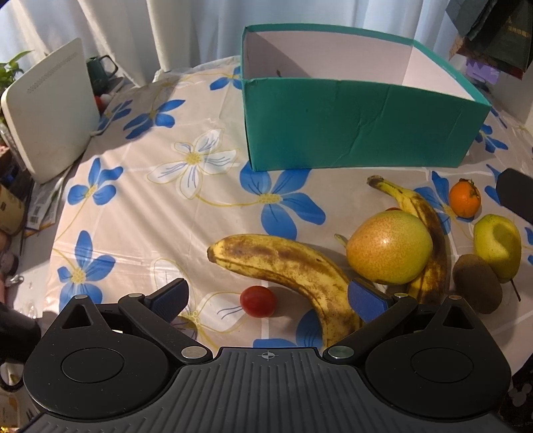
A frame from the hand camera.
### If the robot finishes with the kiwi and moves on to the cherry tomato at (258, 301), is its sideways motion in the image to the left or right?
Left.

### With x increasing to the right across the image, is the x-coordinate of the cherry tomato at (258, 301) less than that of the kiwi?
Yes.

### If you rotated this photo by 180 degrees, would the mandarin at (464, 198) be the higher of the two, compared with the spotted banana?
No.

